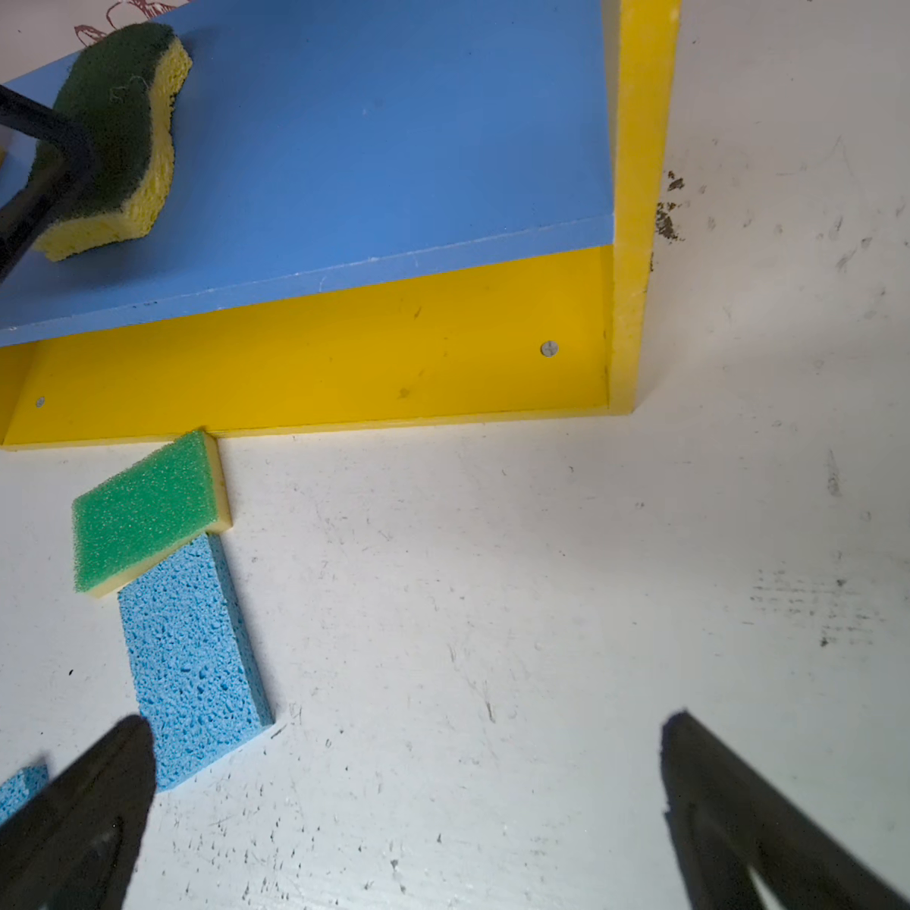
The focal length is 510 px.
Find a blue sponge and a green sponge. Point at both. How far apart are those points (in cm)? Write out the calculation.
Blue sponge: at (195, 671), depth ≈ 30.1 cm
Green sponge: at (164, 500), depth ≈ 34.5 cm
Offset in the image plane ≈ 9.8 cm
Depth offset = 34.5 − 30.1 = 4.4 cm
Total distance = √(offset in the image plane² + depth offset²) = √(9.8² + 4.4²) = 10.7 cm
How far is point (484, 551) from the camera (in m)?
0.281
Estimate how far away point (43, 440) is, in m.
0.422
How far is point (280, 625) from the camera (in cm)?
30.8
